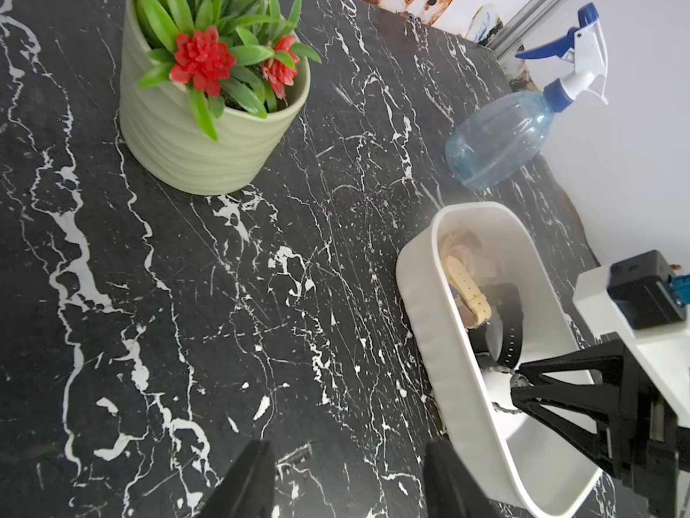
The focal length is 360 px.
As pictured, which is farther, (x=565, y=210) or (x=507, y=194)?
(x=565, y=210)

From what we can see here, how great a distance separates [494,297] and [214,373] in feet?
0.85

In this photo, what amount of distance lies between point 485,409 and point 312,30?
39.4 centimetres

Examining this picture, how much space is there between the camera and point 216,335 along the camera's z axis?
0.24 meters

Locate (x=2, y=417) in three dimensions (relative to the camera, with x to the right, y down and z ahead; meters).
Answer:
(-0.161, 0.070, 0.172)

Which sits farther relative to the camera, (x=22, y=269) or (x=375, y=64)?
(x=375, y=64)

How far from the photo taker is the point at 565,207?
61.7cm

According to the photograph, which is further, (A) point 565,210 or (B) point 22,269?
(A) point 565,210

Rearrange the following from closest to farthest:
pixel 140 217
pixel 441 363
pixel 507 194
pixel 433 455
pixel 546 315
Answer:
pixel 433 455 < pixel 140 217 < pixel 441 363 < pixel 546 315 < pixel 507 194

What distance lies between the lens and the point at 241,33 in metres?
0.17

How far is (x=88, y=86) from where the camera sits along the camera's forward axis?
0.807ft

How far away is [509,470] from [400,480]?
0.08m

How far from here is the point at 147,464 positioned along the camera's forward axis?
195mm

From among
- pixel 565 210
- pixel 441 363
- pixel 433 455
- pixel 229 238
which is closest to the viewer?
pixel 433 455

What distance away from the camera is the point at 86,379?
194 millimetres

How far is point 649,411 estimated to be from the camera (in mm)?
231

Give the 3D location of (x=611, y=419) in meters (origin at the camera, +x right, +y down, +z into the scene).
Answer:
(0.180, 0.101, 0.238)

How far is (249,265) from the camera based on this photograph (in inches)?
10.44

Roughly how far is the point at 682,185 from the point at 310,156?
592 millimetres

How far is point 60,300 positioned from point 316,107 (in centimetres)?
26.3

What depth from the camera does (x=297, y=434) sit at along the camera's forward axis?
24.2 centimetres

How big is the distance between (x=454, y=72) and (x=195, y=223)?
0.48m

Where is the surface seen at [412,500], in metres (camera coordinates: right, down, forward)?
(0.051, 0.171, 0.272)
